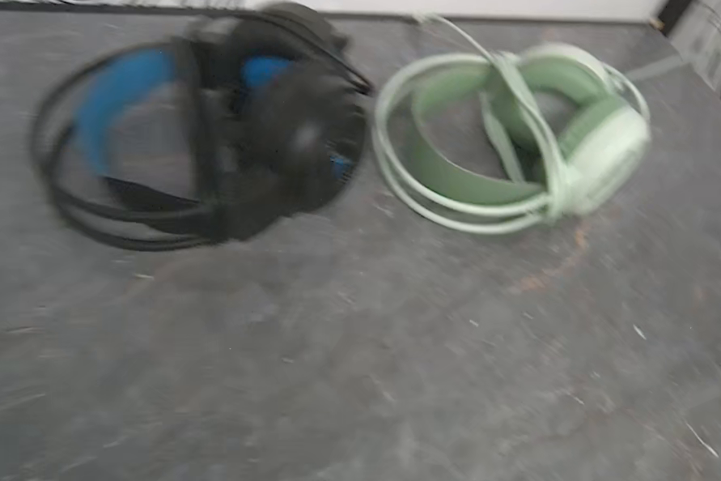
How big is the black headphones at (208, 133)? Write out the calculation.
Physical size ≈ 22.5 cm
Opposite edges: (49, 201), (358, 70)
Size in pixels = √((358 - 49)² + (201 - 70)²) = 336 px
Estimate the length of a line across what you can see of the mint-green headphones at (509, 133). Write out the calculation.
Physical size ≈ 15.4 cm
Opposite edges: (489, 233), (527, 51)
Size in pixels = √((527 - 489)² + (233 - 51)²) = 186 px
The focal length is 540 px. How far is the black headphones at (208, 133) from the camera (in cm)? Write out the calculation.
Depth = focal length × physical size / size in pixels = 540 × 22.5 / 336 = 36.2 cm
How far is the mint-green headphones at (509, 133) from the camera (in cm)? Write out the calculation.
Depth = focal length × physical size / size in pixels = 540 × 15.4 / 186 = 44.7 cm
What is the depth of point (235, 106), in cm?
38.3
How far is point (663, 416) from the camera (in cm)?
39.6
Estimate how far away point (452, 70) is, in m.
0.519
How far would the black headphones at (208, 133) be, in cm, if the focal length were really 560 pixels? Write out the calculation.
Depth = focal length × physical size / size in pixels = 560 × 22.5 / 336 = 37.5 cm
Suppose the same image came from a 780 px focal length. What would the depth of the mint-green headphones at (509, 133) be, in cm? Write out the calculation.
Depth = focal length × physical size / size in pixels = 780 × 15.4 / 186 = 64.6 cm
